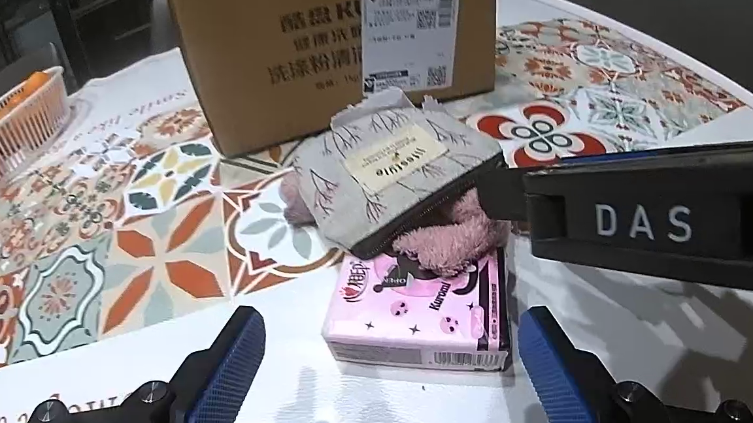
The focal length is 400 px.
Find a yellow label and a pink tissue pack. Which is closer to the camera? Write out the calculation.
Yellow label: at (397, 155), depth ~ 20.0 cm
Pink tissue pack: at (394, 314), depth ~ 15.1 cm
Compare the depths: 15.1 < 20.0
Answer: pink tissue pack
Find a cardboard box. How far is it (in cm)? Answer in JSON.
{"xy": [267, 14], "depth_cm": 23.1}
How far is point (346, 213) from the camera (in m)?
0.176
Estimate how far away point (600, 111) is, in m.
0.303
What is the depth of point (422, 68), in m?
0.296
